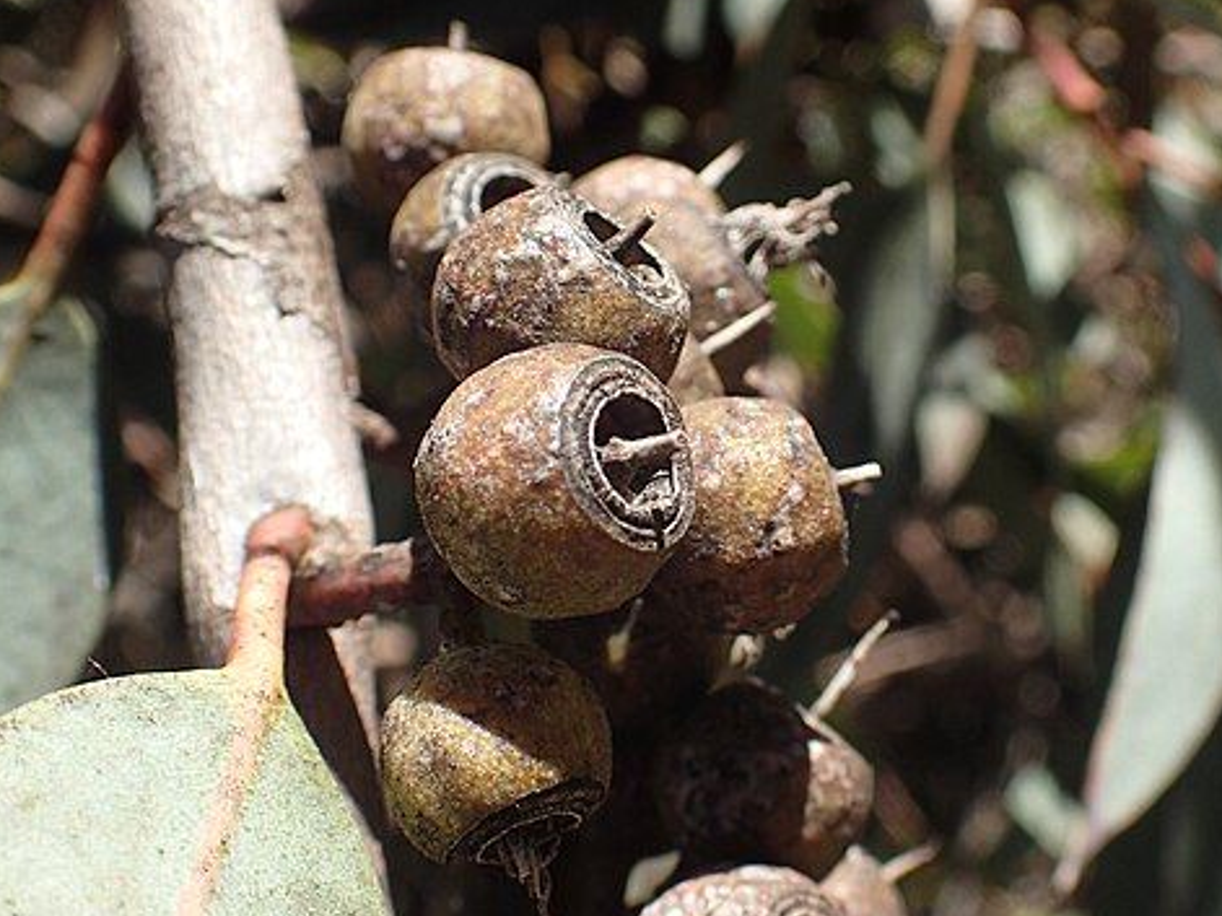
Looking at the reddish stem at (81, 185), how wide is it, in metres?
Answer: 0.002 m
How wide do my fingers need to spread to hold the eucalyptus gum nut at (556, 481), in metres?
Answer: 0.011 m
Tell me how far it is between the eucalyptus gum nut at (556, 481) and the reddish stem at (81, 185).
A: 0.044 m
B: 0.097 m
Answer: A: 0.044 m
